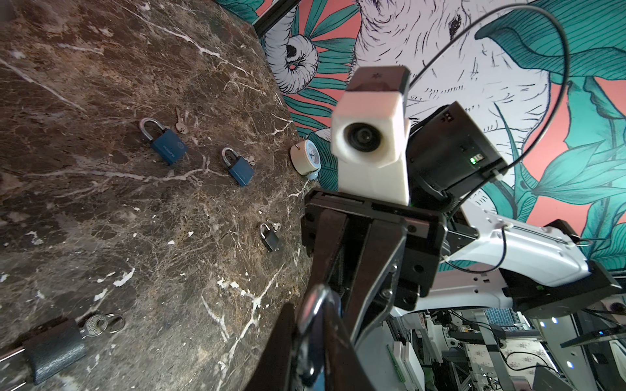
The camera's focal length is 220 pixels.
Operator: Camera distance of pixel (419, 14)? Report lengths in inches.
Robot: Approximately 22.6 inches.
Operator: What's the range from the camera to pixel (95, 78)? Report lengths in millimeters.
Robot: It's 268 millimeters away.
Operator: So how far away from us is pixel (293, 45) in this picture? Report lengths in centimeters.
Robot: I'd say 72.6 centimeters.
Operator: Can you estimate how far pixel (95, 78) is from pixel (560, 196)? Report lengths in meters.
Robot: Straight line: 0.951 meters.
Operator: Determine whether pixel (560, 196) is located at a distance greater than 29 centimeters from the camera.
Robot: yes
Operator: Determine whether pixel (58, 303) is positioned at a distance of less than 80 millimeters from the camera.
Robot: no
